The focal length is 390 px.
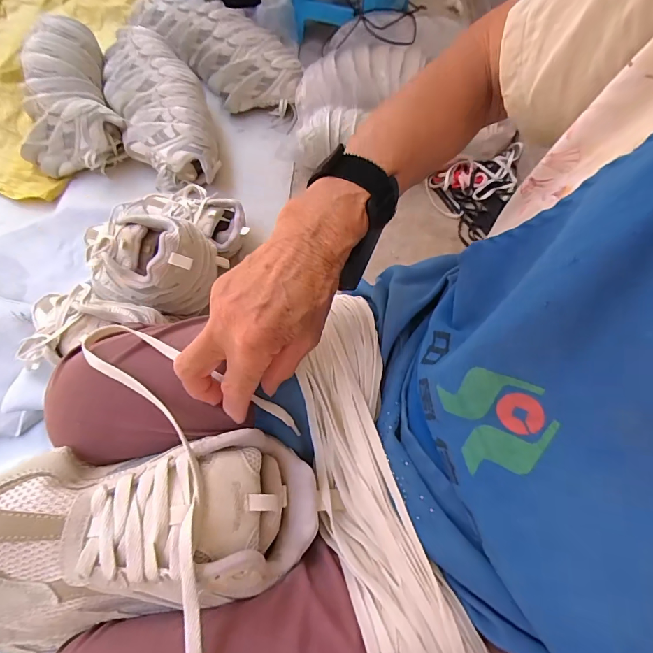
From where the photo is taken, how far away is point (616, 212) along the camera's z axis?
0.568 feet

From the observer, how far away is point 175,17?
40.76 inches

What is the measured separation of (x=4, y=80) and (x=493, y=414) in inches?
58.40

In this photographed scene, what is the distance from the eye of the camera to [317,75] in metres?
0.977

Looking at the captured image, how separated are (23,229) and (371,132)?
0.940m

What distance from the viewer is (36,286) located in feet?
2.638

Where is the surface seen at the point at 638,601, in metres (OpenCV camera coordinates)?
(0.142, 0.125, 0.178)

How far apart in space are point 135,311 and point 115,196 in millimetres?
592

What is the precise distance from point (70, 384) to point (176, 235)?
0.990ft

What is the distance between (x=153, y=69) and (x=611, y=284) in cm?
111.5

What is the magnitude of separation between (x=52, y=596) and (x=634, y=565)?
30.2cm

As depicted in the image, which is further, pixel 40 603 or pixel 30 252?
pixel 30 252

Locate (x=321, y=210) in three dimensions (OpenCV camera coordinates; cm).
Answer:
(-0.3, -7.4, 24.9)

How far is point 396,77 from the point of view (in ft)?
3.022

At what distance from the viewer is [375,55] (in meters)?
0.935

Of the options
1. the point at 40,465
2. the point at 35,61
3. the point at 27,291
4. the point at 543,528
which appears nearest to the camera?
the point at 543,528

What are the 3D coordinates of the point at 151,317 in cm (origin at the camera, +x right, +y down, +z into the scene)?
(-23.0, -1.1, 51.5)

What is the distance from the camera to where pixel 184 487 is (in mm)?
247

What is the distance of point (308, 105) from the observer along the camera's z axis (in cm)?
94.5

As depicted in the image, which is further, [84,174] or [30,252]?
[84,174]

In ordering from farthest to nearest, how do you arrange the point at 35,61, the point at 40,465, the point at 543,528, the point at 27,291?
the point at 35,61 → the point at 27,291 → the point at 40,465 → the point at 543,528

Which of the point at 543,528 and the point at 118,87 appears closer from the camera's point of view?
the point at 543,528

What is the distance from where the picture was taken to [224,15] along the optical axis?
1.004 meters
